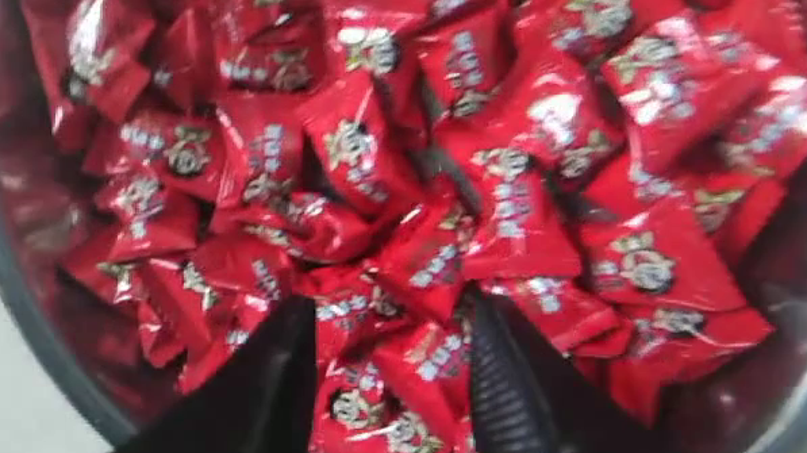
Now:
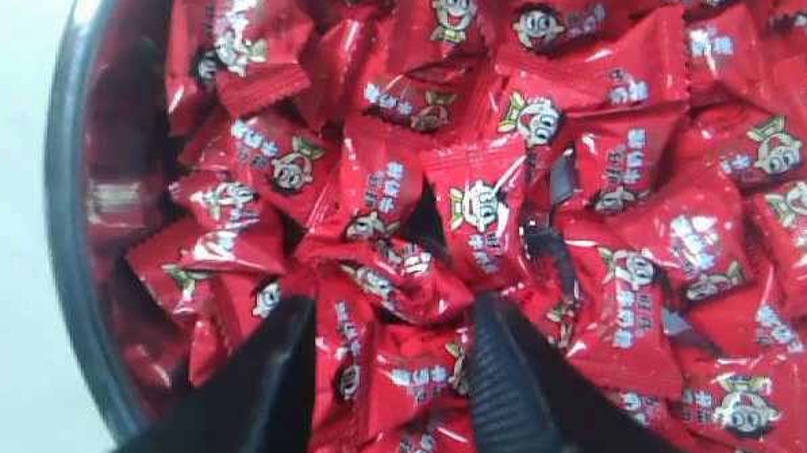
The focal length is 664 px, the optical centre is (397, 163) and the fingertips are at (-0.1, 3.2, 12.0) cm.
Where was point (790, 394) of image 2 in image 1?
[682, 242]
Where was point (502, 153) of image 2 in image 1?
[355, 89]
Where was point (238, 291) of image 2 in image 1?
[165, 272]
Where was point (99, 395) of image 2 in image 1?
[75, 392]
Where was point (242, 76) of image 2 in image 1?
[100, 85]
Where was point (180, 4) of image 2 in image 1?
[36, 40]
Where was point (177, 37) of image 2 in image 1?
[42, 67]
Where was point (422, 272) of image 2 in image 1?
[317, 215]
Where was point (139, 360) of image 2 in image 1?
[99, 351]
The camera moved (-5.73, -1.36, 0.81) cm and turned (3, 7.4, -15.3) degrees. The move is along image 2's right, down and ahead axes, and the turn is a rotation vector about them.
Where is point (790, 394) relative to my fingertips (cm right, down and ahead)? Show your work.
In image 1: (682, 242)
Lens distortion: small
Corrected for the turn = (682, 242) rotated by (-3, -7.4, 15.3) degrees = (555, 332)
Parallax in x = 555 - 790 = -235 px
Pixels from centre = 555 - 397 = 158 px
Depth = (focal length · move right - pixels from centre · move ahead) / parallax = (664 · (-5.73) - 158 · 0.81) / (-235) = (-3804.72 - 127.98) / (-235) = -3932.7 / (-235) = 16.7 cm
Right of the camera ≈ 9.7 cm
Down from the camera ≈ 5.7 cm
From the fingertips = (right, down, depth) - fingertips = (9.7, 5.7, 16.7) - (-0.1, 3.2, 12.0) = (9.8, 2.5, 4.7) cm
Between the fingers? no
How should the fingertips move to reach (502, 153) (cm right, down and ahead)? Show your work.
In image 1: (355, 89)
Lens distortion: small
Corrected for the turn = (355, 89) rotated by (-3, -7.4, 15.3) degrees = (286, 103)
Parallax in x = 286 - 502 = -216 px
Pixels from centre = 286 - 397 = -111 px
Depth = (focal length · move right - pixels from centre · move ahead) / parallax = (664 · (-5.73) - (-111) · 0.81) / (-216) = (-3804.72 - (-89.91)) / (-216) = -3714.81 / (-216) = 17.2 cm
Right of the camera = (x - centre x) · depth / focal length = (502 - 397) · 17.2 / 664 = 2.7 cm
Down from the camera = (y - centre y) · depth / focal length = (153 - 163) · 17.2 / 664 = -0.3 cm
From the fingertips = (right, down, depth) - fingertips = (2.7, -0.3, 17.2) - (-0.1, 3.2, 12.0) = (2.8, -3.5, 5.2) cm
Between the fingers? no
